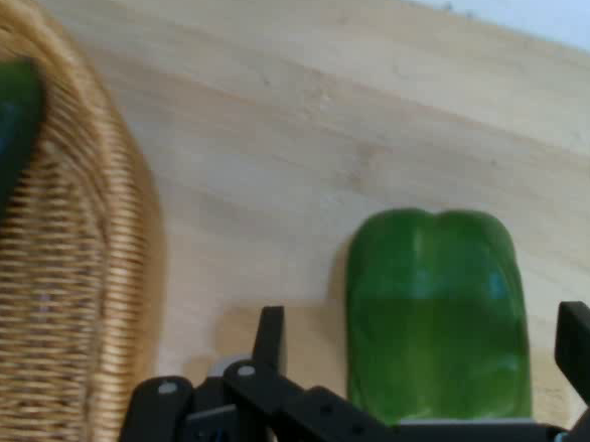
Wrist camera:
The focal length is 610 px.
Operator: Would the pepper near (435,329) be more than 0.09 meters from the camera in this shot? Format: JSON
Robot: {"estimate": true}
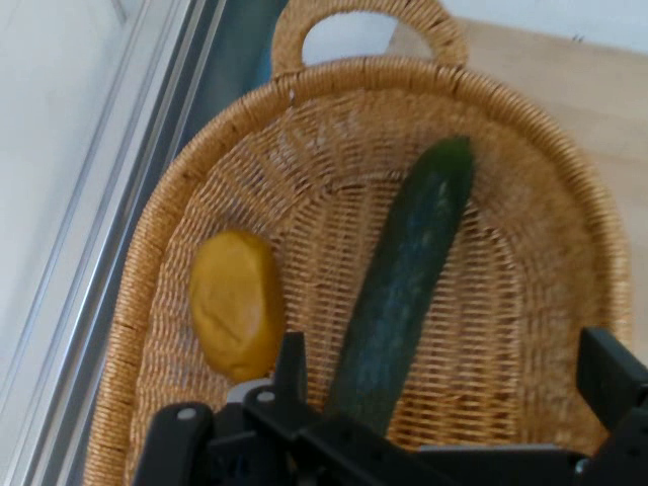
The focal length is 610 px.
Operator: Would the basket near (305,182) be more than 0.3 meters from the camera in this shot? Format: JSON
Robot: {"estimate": true}
